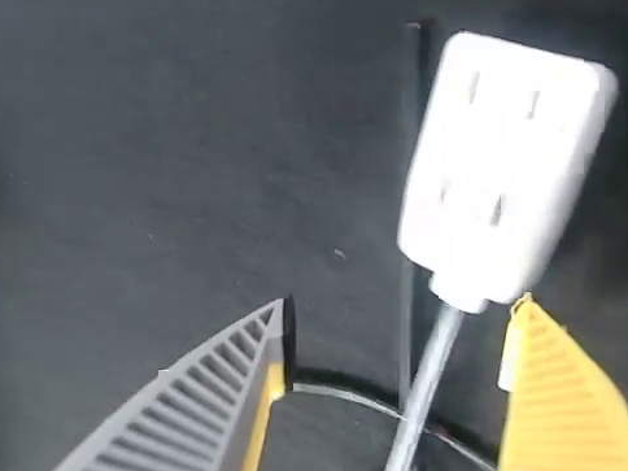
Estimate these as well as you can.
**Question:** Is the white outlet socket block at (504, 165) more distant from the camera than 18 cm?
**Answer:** No

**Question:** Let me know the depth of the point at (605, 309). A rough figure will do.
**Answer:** 13 cm

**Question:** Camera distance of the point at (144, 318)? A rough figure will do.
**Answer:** 25 cm

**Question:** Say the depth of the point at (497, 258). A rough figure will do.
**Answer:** 12 cm

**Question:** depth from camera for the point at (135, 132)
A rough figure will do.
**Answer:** 22 cm

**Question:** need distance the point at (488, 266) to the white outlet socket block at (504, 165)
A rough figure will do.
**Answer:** 2 cm

